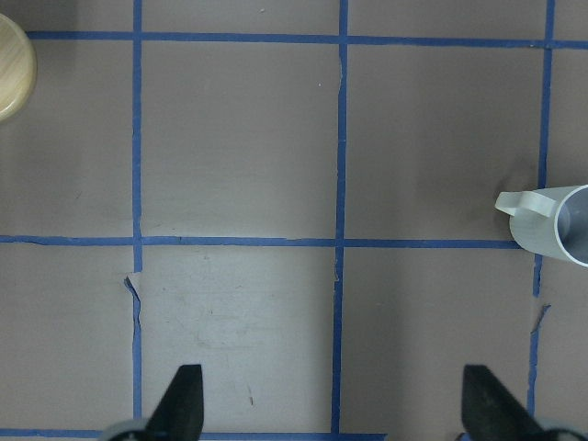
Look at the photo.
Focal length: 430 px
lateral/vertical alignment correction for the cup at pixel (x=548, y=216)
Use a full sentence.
The sideways and vertical offset from the gripper's axis to the cup at pixel (x=548, y=216) is 23.4 centimetres to the right and 3.3 centimetres up.

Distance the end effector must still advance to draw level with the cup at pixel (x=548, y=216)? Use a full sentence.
For the fingertips to be even with the cup at pixel (x=548, y=216), the arm must advance 26.8 centimetres.

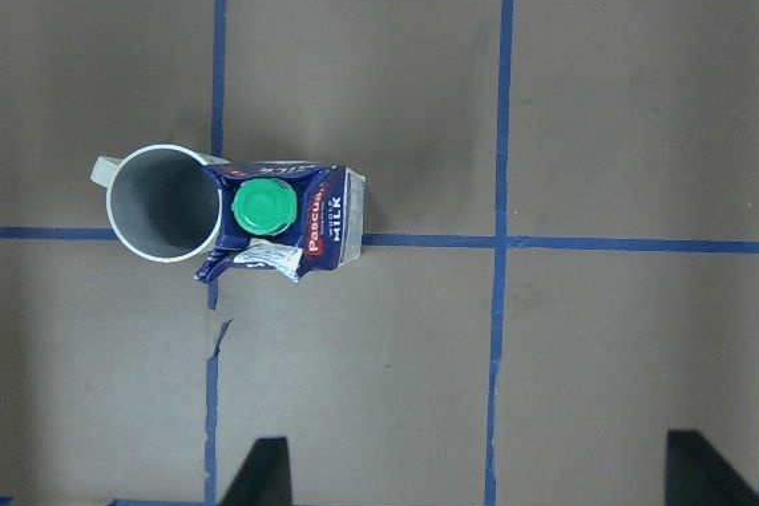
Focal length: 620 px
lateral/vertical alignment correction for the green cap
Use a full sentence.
The sideways and vertical offset from the gripper's axis to the green cap is 10.1 centimetres to the left and 4.9 centimetres up.

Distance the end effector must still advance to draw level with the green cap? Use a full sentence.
For the fingertips to be even with the green cap, the arm must advance 17.8 centimetres.

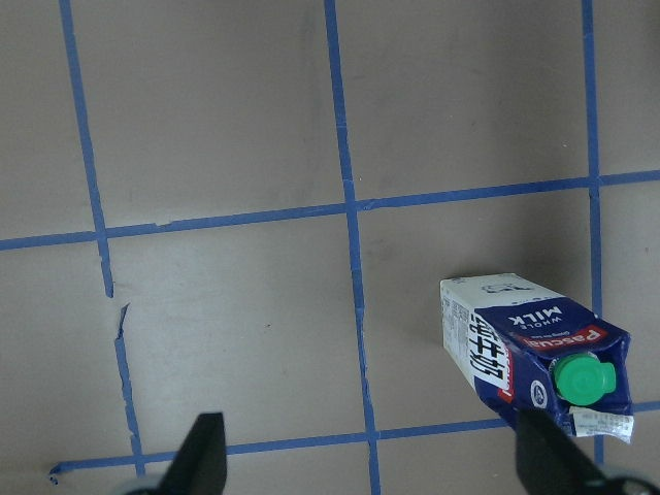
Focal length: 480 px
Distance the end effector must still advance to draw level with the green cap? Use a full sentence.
For the fingertips to be even with the green cap, the arm must advance 12.6 centimetres.

